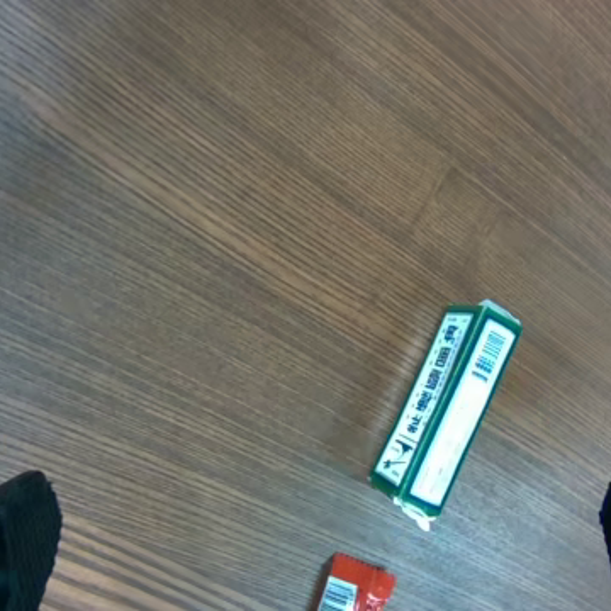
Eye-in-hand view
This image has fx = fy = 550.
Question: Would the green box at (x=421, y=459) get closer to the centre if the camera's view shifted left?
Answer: no

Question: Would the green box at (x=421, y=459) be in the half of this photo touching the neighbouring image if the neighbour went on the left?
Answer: no

